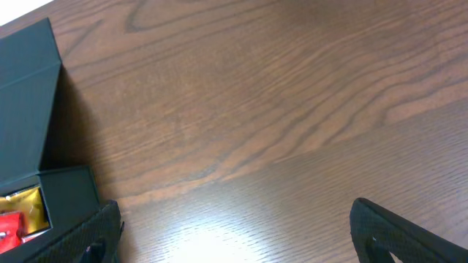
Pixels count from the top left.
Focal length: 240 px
Prompt: For alignment with the yellow packet, is a left correction of the hand required? (yes/no)
Response: yes

